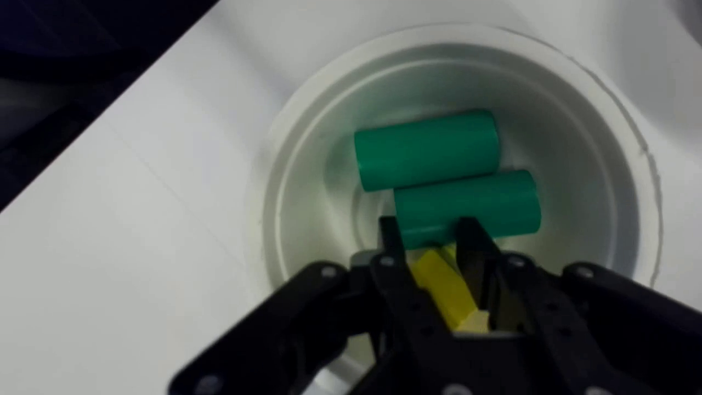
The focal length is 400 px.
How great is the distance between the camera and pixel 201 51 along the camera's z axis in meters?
0.210

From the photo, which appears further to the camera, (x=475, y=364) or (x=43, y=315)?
(x=43, y=315)

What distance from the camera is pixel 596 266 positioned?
12.0cm

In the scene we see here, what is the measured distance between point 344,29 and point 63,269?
0.202 metres

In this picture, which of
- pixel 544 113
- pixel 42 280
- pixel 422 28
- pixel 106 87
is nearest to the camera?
pixel 422 28

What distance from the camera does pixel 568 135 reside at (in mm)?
180

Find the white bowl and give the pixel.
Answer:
(298, 181)

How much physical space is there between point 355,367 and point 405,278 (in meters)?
0.074

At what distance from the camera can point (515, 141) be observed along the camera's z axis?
7.76 inches

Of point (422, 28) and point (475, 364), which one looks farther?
point (422, 28)

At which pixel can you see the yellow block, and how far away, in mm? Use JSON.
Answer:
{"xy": [445, 291], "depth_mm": 168}

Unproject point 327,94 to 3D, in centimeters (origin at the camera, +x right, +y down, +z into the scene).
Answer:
(-1.1, -4.2, 16.0)

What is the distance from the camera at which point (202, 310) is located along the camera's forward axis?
22.2 cm

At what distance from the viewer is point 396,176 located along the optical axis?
186 millimetres

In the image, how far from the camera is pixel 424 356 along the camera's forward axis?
3.10 inches

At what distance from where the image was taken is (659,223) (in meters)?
0.160

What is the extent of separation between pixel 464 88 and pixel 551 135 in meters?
0.046

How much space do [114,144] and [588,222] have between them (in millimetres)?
241

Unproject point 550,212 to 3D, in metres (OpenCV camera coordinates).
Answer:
(0.097, 0.007, 0.200)
